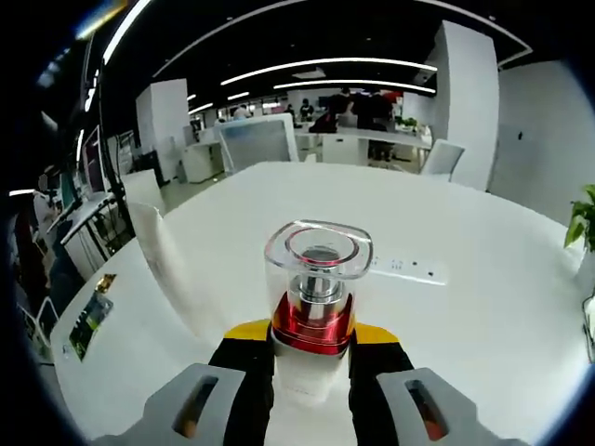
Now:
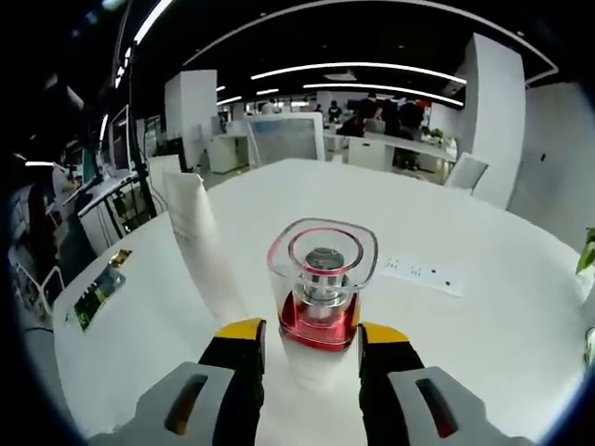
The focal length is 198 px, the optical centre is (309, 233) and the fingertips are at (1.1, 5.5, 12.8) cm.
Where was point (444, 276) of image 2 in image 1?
[426, 267]
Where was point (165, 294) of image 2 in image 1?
[150, 314]
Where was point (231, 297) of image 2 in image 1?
[209, 316]
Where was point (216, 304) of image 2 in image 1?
[194, 324]
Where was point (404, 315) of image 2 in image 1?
[389, 312]
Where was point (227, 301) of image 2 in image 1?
[205, 320]
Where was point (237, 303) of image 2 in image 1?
[217, 320]
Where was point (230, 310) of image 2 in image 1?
[209, 328]
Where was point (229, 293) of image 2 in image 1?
[206, 312]
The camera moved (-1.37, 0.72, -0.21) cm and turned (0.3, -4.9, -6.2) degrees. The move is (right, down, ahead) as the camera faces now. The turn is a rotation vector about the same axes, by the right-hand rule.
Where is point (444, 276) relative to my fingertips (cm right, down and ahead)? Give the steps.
Same point in image 1: (426, 267)
Lens distortion: too large to triangulate
Estimated depth ≈ 26.8 cm
Right of the camera ≈ 22.6 cm
Down from the camera ≈ 7.2 cm
Offset = (right, down, depth) − fingertips = (22.6, 7.2, 26.8) − (1.1, 5.5, 12.8) = (21.5, 1.7, 14.0) cm
Would closing now pinch that exact spot? no
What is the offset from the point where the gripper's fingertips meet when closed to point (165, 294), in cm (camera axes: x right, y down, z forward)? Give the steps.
Same point in image 1: (150, 314)
Lens distortion: too large to triangulate
Estimated depth ≈ 23.4 cm
Right of the camera ≈ -22.4 cm
Down from the camera ≈ 9.5 cm
Offset = (right, down, depth) − fingertips = (-22.4, 9.5, 23.4) − (1.1, 5.5, 12.8) = (-23.5, 4.0, 10.6) cm
Would closing now pinch that exact spot? no
